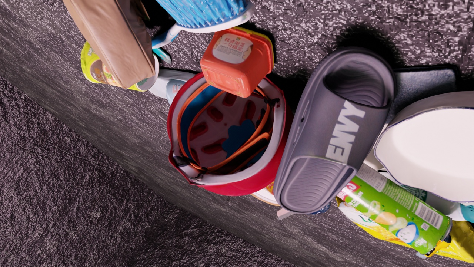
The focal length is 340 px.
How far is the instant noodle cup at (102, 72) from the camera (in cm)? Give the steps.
Edge pixels: (80, 58), (158, 74)
True span across the view ≈ 16.3 cm
Apparent span = √((158 - 80)² + (74 - 58)²) = 80 px
Distance from the camera = focal length · true span / apparent span = 340 · 16.3 / 80 = 69.3 cm
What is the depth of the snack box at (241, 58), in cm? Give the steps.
Edge pixels: (208, 45), (270, 72)
True span across the view ≈ 9.8 cm
Apparent span = √((270 - 208)² + (72 - 45)²) = 68 px
Distance from the camera = focal length · true span / apparent span = 340 · 9.8 / 68 = 49.0 cm
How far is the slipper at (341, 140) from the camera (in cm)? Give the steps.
Edge pixels: (365, 48), (299, 213)
True span across the view ≈ 22.6 cm
Apparent span = √((365 - 299)² + (213 - 48)²) = 178 px
Distance from the camera = focal length · true span / apparent span = 340 · 22.6 / 178 = 43.2 cm
